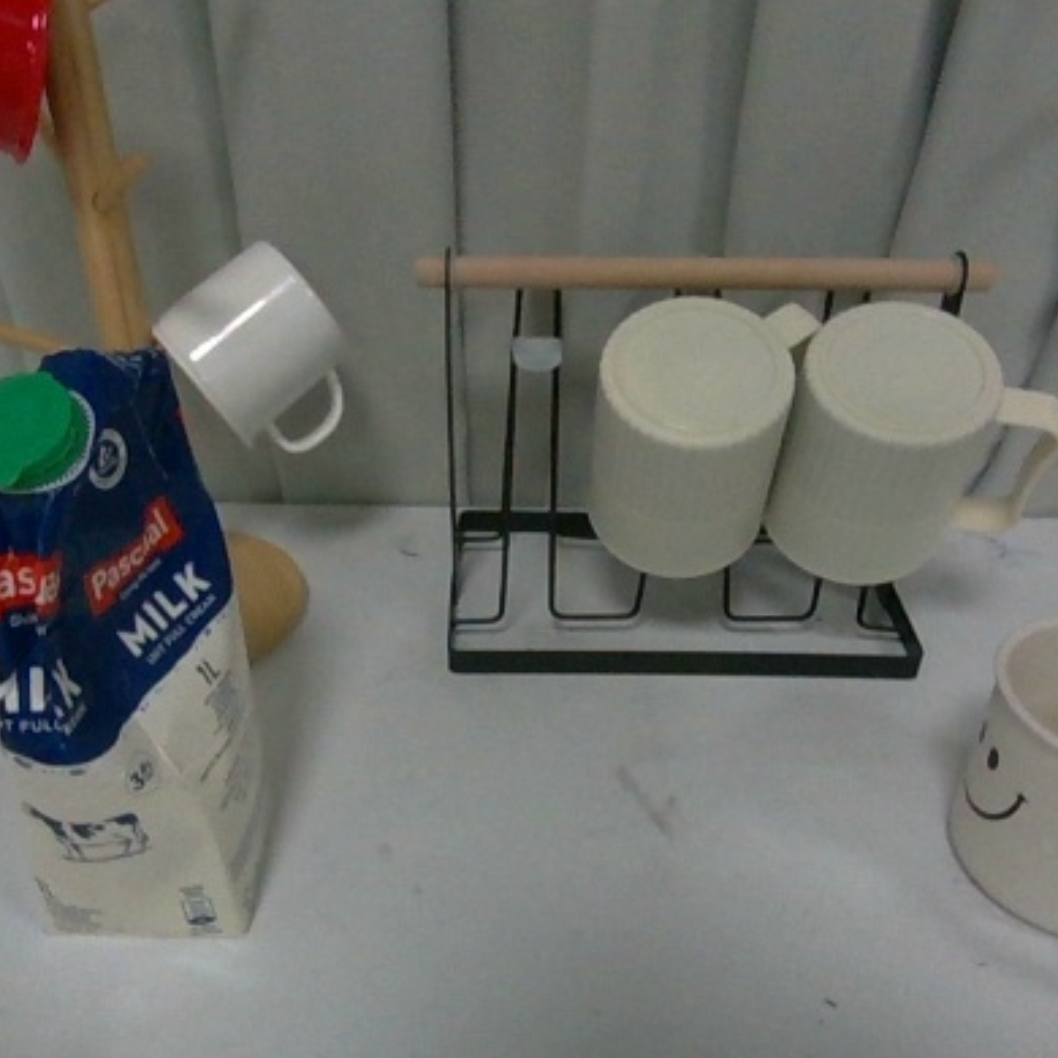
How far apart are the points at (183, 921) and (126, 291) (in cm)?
25.7
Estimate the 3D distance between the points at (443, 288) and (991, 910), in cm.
34.2
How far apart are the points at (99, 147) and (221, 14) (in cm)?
9.4
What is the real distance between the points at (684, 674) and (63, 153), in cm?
37.6
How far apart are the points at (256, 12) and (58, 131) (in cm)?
10.7
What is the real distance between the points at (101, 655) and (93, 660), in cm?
0.5
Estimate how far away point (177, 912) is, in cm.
37.6
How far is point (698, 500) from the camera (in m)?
0.428
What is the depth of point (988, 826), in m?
0.390
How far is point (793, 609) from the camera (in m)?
0.543
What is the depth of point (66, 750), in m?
0.306
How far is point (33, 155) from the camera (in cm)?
39.7
